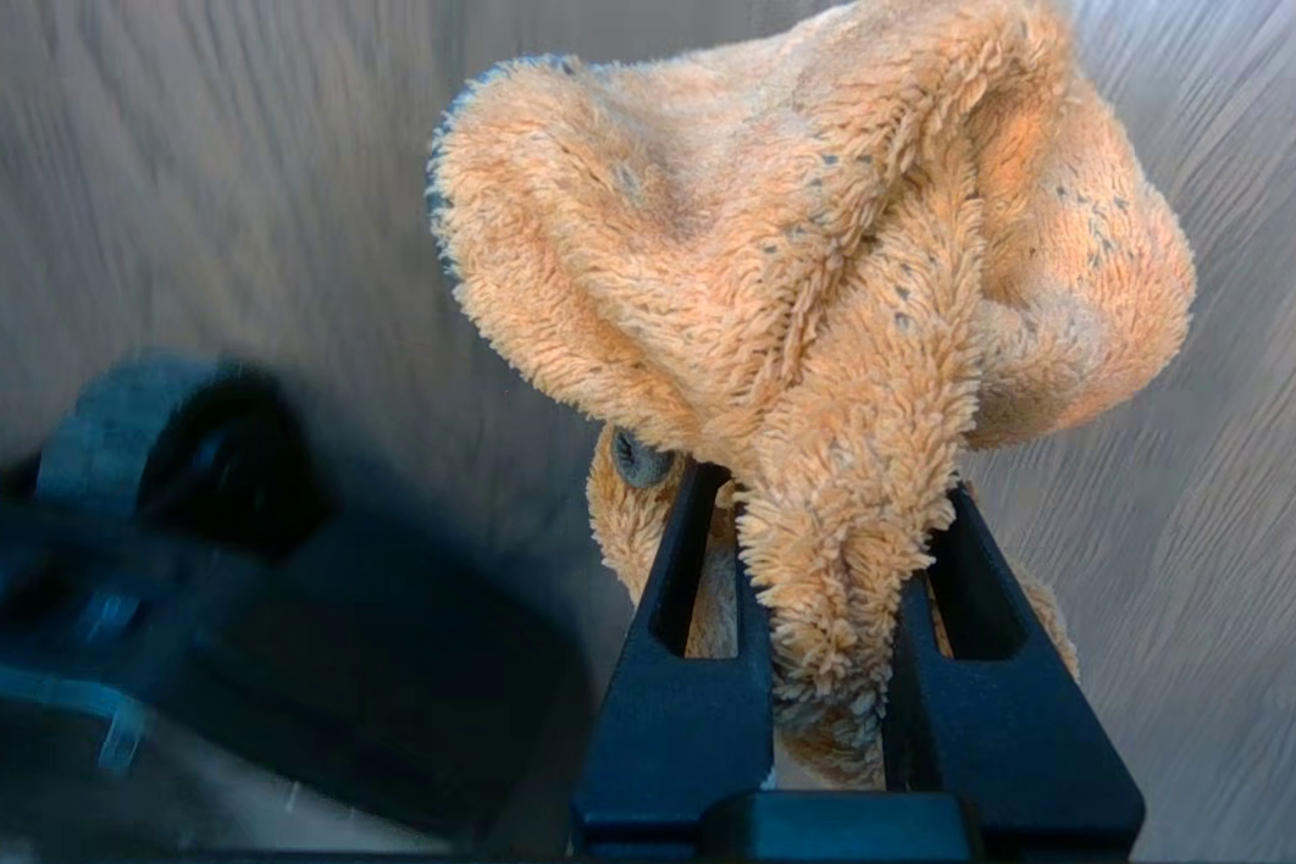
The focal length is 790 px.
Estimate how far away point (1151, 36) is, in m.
0.321
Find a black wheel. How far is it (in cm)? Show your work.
Pixel: (172, 453)
Edges: (67, 416), (309, 469)
Span in the image = √((309 − 67)² + (469 − 416)²) = 248 px
Physical span ≈ 12.9 cm
Distance = focal length × physical span ÷ span in the image = 790 × 12.9 ÷ 248 = 41.1 cm
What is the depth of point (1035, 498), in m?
0.453
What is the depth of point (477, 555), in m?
0.530
